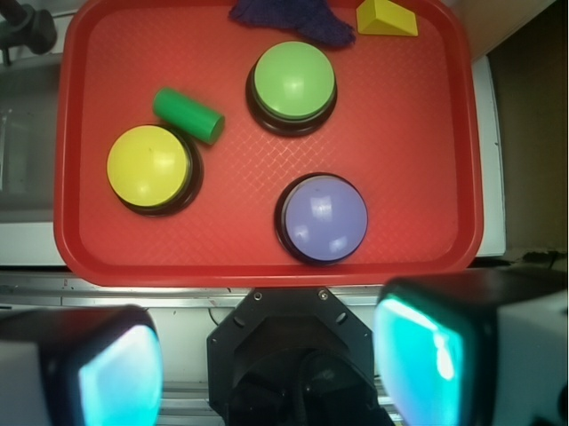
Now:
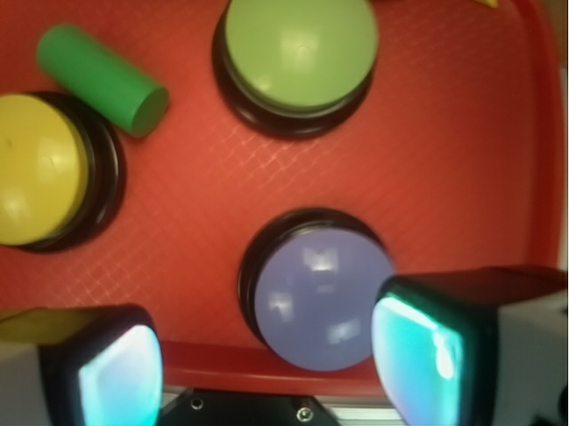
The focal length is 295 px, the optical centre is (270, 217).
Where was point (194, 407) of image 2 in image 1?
[256, 299]
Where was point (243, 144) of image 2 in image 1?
[268, 142]
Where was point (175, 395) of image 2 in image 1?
[244, 294]
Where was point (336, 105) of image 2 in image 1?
[318, 113]
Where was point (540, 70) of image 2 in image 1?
[450, 71]
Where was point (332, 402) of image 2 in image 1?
[340, 292]
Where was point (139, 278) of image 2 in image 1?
[215, 226]
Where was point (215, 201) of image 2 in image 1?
[256, 177]
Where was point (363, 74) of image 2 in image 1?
[329, 94]
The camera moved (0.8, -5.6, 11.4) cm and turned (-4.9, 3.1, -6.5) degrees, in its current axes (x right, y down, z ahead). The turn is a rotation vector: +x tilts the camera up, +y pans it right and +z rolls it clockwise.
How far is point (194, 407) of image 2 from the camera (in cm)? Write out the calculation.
Same point in image 1: (256, 299)
Lens distortion: too large to triangulate
Depth ≈ 15.4 cm
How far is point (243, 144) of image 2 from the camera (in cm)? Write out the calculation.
Same point in image 1: (268, 142)
Lens distortion: small
Corrected for the turn = (268, 142) rotated by (4.9, -3.1, 6.5) degrees = (262, 114)
Parallax in y = 114 - 144 = -30 px
Pixels from centre = 114 - 217 = -103 px
Depth = (focal length × move down - pixels from centre × move ahead) / parallax = (295 × (-5.6) - (-103) × 11.4) / (-30) = (-1652 - (-1174.2)) / (-30) = -477.8 / (-30) = 15.9 cm
